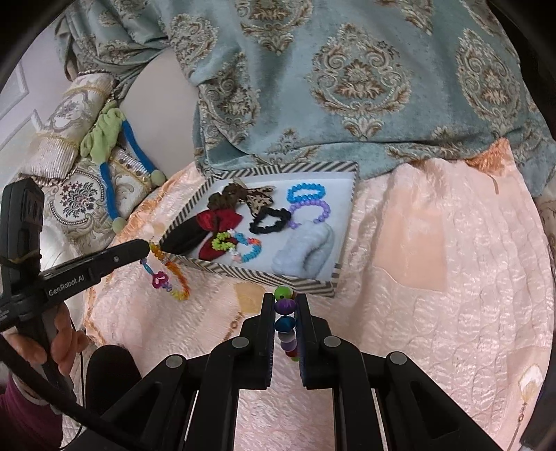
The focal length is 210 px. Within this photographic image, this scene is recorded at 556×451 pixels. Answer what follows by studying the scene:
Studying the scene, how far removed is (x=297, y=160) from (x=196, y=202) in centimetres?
23.4

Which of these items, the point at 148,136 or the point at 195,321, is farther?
the point at 148,136

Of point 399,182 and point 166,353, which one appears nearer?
point 166,353

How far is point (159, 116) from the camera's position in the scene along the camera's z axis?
1.905 ft

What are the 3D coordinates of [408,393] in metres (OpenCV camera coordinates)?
(0.039, 0.045, 0.045)

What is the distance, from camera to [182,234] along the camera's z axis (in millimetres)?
343

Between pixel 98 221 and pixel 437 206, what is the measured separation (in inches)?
37.85

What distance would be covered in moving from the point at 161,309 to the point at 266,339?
0.960 feet

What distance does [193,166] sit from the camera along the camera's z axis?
2.106ft

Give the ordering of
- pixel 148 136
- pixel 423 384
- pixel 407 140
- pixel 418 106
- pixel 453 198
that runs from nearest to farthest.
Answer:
1. pixel 423 384
2. pixel 453 198
3. pixel 418 106
4. pixel 407 140
5. pixel 148 136

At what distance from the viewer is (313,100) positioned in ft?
1.193

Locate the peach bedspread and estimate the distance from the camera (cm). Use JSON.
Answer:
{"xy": [434, 277], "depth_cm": 19.1}

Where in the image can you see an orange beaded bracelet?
(173, 277)

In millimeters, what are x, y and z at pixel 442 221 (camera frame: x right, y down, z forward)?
(224, -34, 232)

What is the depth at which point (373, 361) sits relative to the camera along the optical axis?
2.66 inches

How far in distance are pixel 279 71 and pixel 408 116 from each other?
284 mm

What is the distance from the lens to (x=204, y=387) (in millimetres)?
51

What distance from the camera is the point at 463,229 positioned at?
0.684 feet

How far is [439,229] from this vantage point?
22.6 cm
